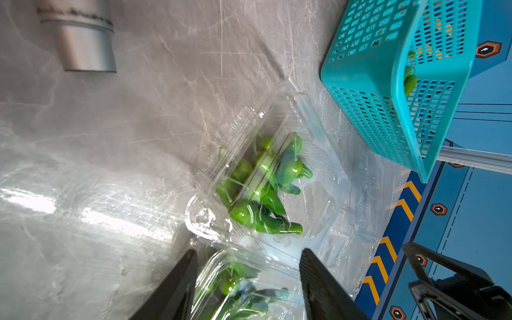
Is a 3.2cm forward movement of the gripper going to undershoot the silver cylinder at <79, 19> with the fingertips? Write 1 for yes and 0 for no. 1
is the teal basket at <402, 126> left or right of the silver cylinder at <79, 19> in this picture? right
Does moving the silver cylinder at <79, 19> to where the teal basket at <402, 126> is mean moving it farther from the camera or closer to the camera? farther
